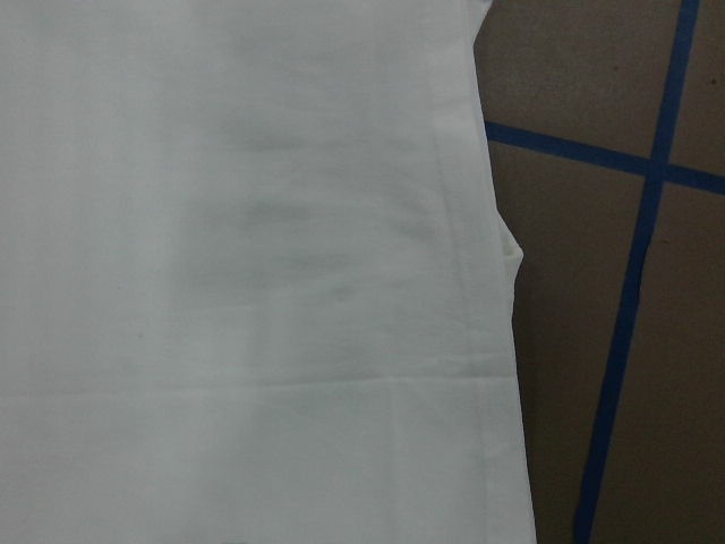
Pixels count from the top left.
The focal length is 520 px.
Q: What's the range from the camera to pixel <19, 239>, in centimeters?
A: About 27.8 cm.
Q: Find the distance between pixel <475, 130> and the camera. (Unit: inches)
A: About 10.9 in.
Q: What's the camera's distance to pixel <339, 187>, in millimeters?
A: About 272 mm.
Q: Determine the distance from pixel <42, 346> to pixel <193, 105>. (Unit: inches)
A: About 5.8 in.
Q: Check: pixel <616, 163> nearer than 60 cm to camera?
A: Yes.
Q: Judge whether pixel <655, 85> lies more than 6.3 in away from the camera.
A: Yes.
